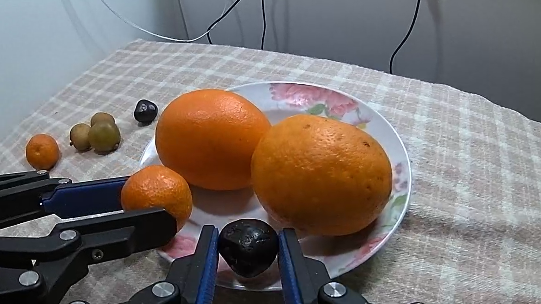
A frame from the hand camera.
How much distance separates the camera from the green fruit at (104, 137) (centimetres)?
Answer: 25.0 centimetres
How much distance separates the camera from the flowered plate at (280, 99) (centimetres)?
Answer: 23.4 centimetres
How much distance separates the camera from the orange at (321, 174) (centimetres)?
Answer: 11.2 centimetres
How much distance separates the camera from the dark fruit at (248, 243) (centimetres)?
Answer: 10.9 centimetres
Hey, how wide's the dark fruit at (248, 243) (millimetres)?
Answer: 23 millimetres
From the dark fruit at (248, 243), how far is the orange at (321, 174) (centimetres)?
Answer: 4.0 centimetres
